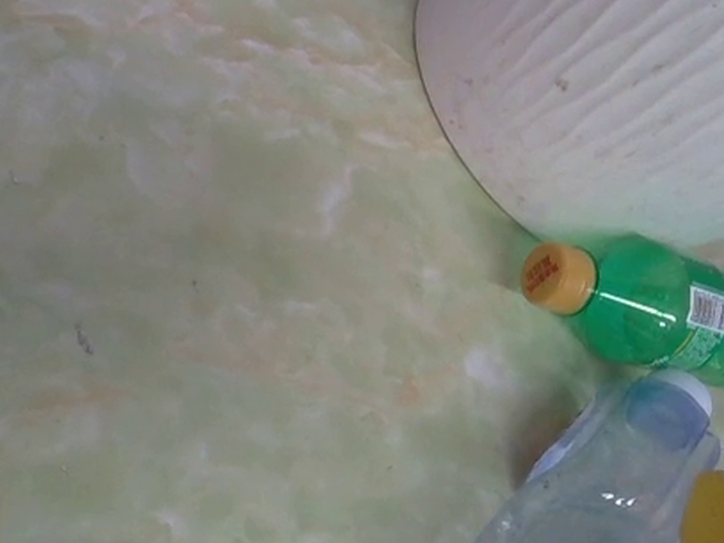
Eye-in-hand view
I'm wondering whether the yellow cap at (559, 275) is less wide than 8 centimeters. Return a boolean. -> True
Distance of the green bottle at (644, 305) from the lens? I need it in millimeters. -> 311 millimeters
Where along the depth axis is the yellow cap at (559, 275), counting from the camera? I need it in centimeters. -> 30.2 centimeters
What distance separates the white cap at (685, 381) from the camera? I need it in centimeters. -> 31.8 centimeters
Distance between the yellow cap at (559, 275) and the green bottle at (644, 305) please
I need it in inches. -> 1.8 inches
